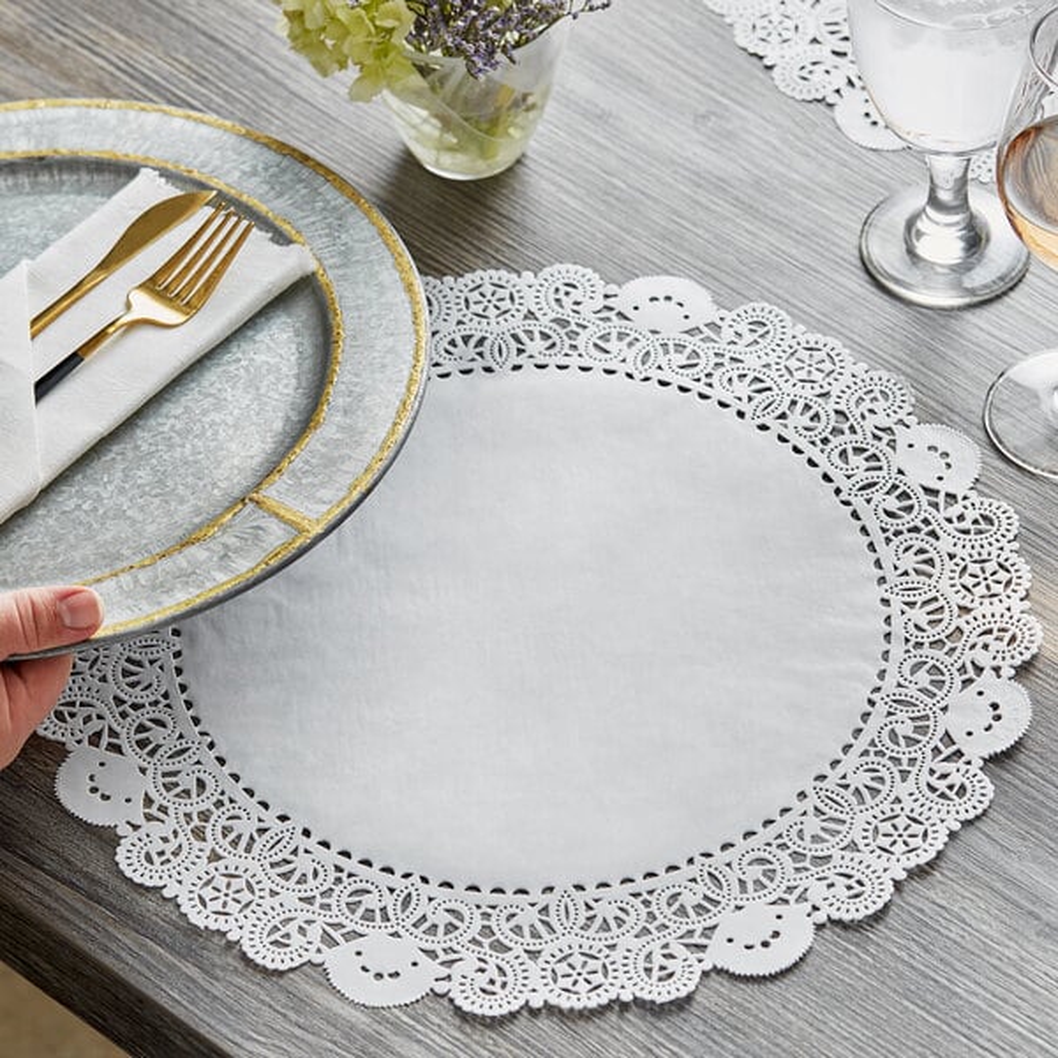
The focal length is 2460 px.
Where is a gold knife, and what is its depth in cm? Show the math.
Position in the image: (126, 249)
Edge pixels: (30, 328), (214, 191)
Span in pixels = sqrt((214 - 30)**2 + (328 - 191)**2) = 229 px
Actual span ~ 10.0 cm
Distance from the camera = focal length * actual span / span in pixels = 2460 * 10.0 / 229 = 107.4 cm
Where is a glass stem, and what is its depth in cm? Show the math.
Position in the image: (946, 216)
Edge pixels: (944, 265), (949, 156)
Span in pixels = sqrt((949 - 944)**2 + (265 - 156)**2) = 109 px
Actual span ~ 5.0 cm
Distance from the camera = focal length * actual span / span in pixels = 2460 * 5.0 / 109 = 112.8 cm
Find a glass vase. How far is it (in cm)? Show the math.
Position in the image: (475, 108)
Edge pixels: (404, 141), (561, 55)
Span in pixels = sqrt((561 - 404)**2 + (141 - 55)**2) = 179 px
Actual span ~ 8.2 cm
Distance from the camera = focal length * actual span / span in pixels = 2460 * 8.2 / 179 = 112.7 cm
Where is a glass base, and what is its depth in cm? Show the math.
Position in the image: (942, 277)
Edge pixels: (861, 245), (1027, 265)
Span in pixels = sqrt((1027 - 861)**2 + (265 - 245)**2) = 167 px
Actual span ~ 7.5 cm
Distance from the camera = focal length * actual span / span in pixels = 2460 * 7.5 / 167 = 110.5 cm
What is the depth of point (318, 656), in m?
0.997
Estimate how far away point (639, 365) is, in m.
1.089
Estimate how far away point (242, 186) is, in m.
1.106
